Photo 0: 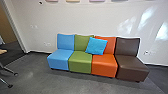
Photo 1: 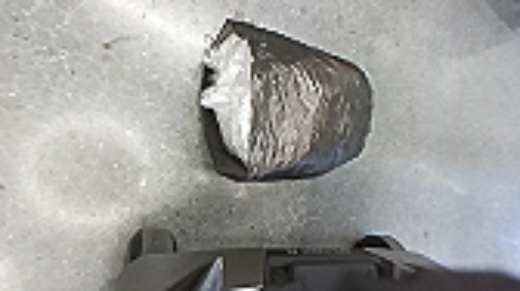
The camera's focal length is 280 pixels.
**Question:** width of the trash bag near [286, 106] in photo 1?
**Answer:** roughly 332 mm

